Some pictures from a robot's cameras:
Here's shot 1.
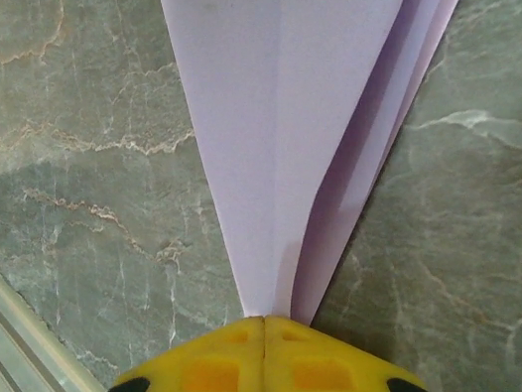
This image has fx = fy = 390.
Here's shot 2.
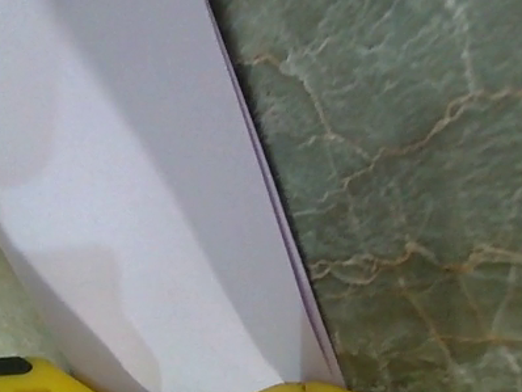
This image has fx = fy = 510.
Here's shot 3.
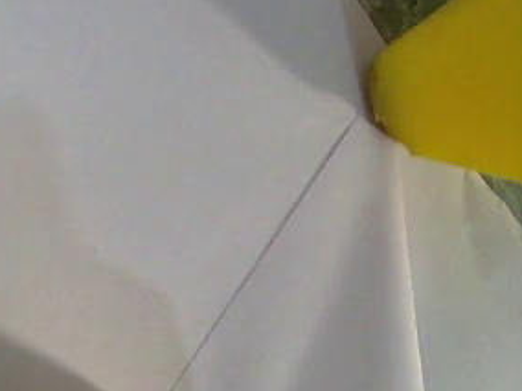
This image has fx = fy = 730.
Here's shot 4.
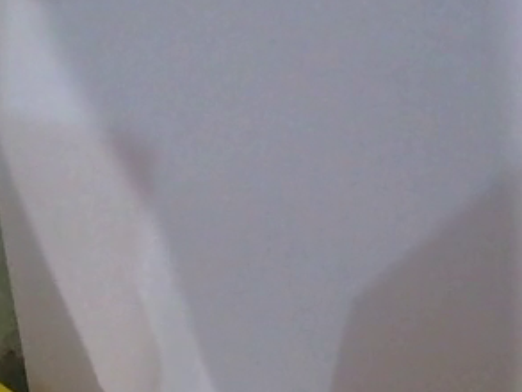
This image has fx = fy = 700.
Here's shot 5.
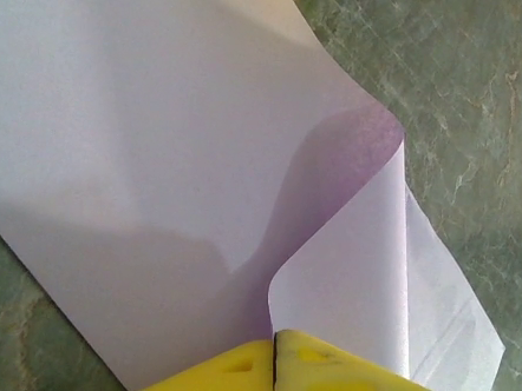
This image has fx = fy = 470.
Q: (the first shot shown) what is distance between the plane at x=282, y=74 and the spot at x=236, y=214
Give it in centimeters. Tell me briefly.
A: 3.6 cm
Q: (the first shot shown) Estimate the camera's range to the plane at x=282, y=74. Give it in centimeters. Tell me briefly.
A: Roughly 8.7 cm.
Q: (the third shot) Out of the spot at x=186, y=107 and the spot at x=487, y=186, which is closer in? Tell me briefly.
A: Going with the spot at x=186, y=107.
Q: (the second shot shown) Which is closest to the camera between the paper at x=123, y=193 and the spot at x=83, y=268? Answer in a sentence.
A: Pretty sure it's the paper at x=123, y=193.
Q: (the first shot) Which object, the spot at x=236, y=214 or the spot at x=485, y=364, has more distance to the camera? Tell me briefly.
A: Farther: the spot at x=236, y=214
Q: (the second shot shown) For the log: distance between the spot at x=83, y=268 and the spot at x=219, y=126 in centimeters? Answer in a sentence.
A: It's about 7.0 cm.
